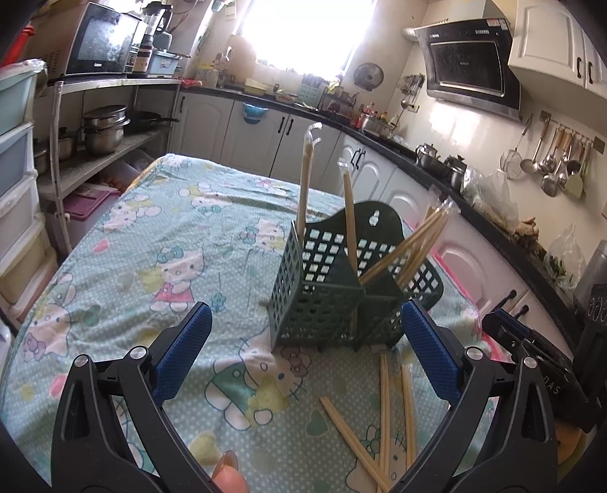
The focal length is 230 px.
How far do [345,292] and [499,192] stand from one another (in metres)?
0.733

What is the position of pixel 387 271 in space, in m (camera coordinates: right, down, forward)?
(0.093, 0.033, 0.245)

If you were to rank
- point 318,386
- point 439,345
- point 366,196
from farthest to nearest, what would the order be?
point 366,196 > point 318,386 > point 439,345

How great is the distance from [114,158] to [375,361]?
3.883ft

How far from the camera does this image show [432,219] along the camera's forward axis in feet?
0.851

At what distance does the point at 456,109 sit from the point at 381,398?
5.805 ft

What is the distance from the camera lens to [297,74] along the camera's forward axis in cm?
176.1

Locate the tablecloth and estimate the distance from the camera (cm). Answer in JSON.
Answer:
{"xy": [171, 228], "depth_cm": 32.3}

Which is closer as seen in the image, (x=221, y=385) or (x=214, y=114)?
(x=221, y=385)

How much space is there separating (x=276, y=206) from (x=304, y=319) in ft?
1.053

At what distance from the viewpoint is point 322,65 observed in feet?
5.805

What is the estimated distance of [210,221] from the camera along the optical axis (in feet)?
1.240

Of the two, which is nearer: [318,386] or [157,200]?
[318,386]

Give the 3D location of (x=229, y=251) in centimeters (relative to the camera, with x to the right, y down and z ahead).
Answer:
(-10.9, 1.4, 33.7)

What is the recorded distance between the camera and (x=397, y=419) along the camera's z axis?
7.53 inches

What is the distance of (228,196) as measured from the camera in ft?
1.518

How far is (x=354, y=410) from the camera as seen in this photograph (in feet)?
0.638

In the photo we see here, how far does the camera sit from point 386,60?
5.564ft
